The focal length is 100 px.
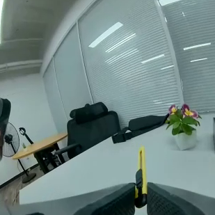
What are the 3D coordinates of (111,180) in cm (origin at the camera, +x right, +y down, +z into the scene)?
(0.1, 19.7, 25.1)

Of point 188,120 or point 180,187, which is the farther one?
point 188,120

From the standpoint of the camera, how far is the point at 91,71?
4.579ft

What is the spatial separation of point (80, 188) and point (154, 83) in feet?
2.809

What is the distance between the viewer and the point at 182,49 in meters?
0.624

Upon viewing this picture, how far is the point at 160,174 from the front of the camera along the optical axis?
197mm

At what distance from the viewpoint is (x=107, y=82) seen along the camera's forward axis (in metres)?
1.222

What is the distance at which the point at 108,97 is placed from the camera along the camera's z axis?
4.082ft

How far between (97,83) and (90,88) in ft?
0.519

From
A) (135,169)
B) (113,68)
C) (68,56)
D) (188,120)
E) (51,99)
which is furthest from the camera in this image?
(51,99)

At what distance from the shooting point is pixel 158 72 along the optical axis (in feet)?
2.582

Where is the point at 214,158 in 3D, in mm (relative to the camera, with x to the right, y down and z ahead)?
(268, 122, 153)

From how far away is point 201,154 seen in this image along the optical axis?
19.8cm

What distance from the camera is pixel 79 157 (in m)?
0.505

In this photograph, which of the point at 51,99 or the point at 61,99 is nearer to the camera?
the point at 61,99

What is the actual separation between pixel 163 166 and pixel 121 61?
101.9 cm

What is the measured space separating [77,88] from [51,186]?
1.510 metres
